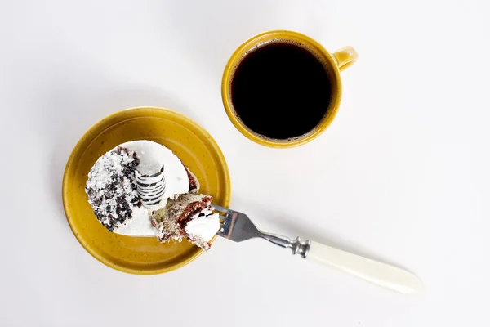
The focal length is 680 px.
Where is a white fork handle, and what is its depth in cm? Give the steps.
Location: (366, 269)
Edge pixels: (309, 249), (423, 288)
Span in pixels = √((423 − 309)² + (288 − 249)²) = 120 px
True span ≈ 9.5 cm
Depth = focal length × true span ÷ span in pixels = 680 × 9.5 ÷ 120 = 53.8 cm
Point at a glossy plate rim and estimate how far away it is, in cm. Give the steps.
Location: (66, 188)
Edge pixels: (82, 245), (203, 127)
Span in pixels = √((203 − 82)² + (245 − 127)²) = 169 px
True span ≈ 13.1 cm
Depth = focal length × true span ÷ span in pixels = 680 × 13.1 ÷ 169 = 52.7 cm
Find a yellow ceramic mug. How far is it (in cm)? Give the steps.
Location: (316, 50)
Edge pixels: (224, 105), (357, 56)
Span in pixels = √((357 − 224)² + (105 − 56)²) = 142 px
True span ≈ 10.1 cm
Depth = focal length × true span ÷ span in pixels = 680 × 10.1 ÷ 142 = 48.4 cm
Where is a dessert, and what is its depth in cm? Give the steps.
Location: (150, 195)
Edge pixels: (91, 167), (217, 228)
Span in pixels = √((217 − 91)² + (228 − 167)²) = 140 px
True span ≈ 10.1 cm
Depth = focal length × true span ÷ span in pixels = 680 × 10.1 ÷ 140 = 49.1 cm
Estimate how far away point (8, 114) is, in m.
0.549
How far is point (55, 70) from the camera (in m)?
0.548
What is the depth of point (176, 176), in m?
0.505
